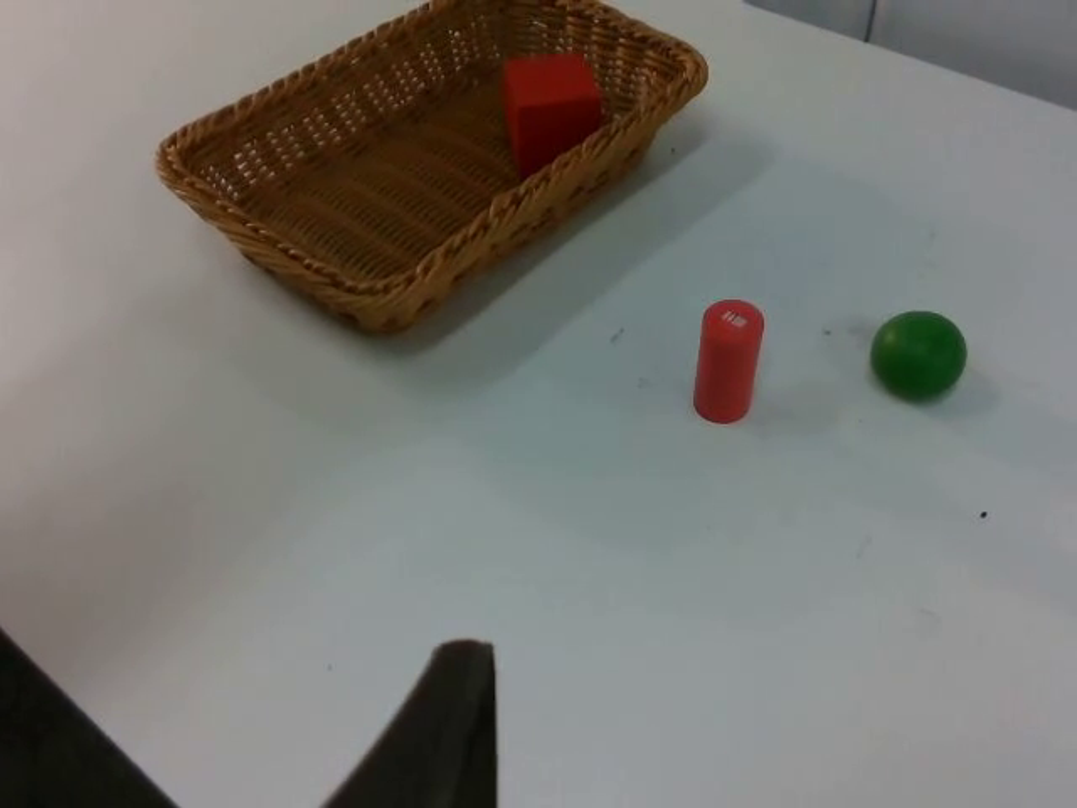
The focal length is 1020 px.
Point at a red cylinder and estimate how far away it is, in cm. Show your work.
Pixel: (731, 340)
Endpoints: (699, 358), (756, 365)
Size in the image = sqrt((756 - 699)^2 + (365 - 358)^2) = 57 px
Actual size ≈ 2.7 cm
Depth = focal length * actual size / size in the image = 1020 * 2.7 / 57 = 48.3 cm
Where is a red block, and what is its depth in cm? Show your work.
Pixel: (551, 91)
Endpoints: (507, 120), (599, 105)
Size in the image = sqrt((599 - 507)^2 + (120 - 105)^2) = 93 px
Actual size ≈ 5.4 cm
Depth = focal length * actual size / size in the image = 1020 * 5.4 / 93 = 59.2 cm
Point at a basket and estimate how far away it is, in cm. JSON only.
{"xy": [360, 177], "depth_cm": 63.7}
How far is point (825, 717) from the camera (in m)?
0.413
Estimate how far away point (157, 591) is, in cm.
46.5
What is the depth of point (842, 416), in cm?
51.6
